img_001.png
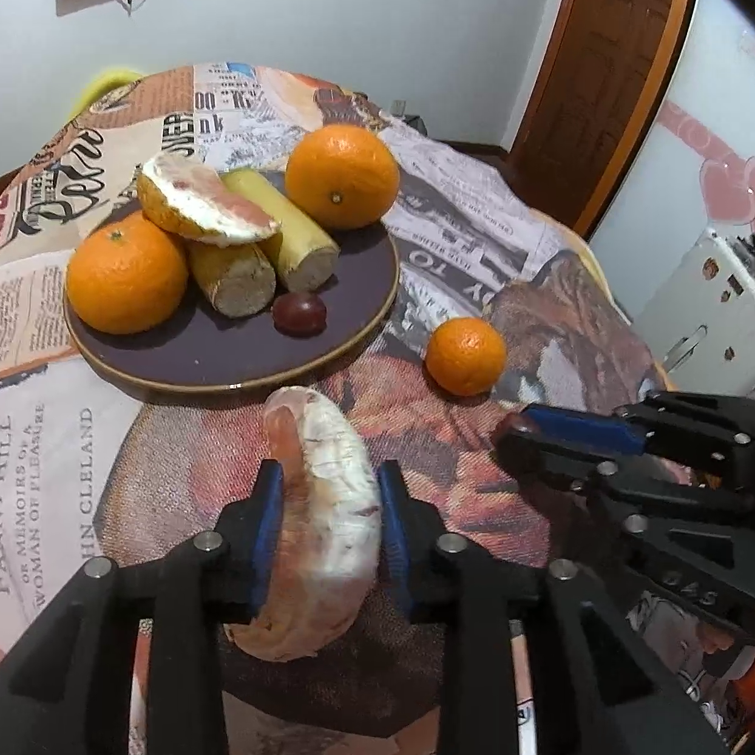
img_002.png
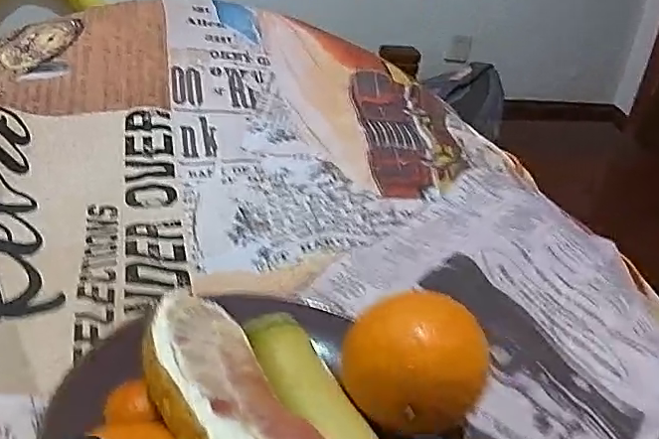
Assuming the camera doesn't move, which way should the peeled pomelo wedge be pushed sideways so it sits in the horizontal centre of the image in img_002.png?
Right
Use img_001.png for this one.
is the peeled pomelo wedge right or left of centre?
Left
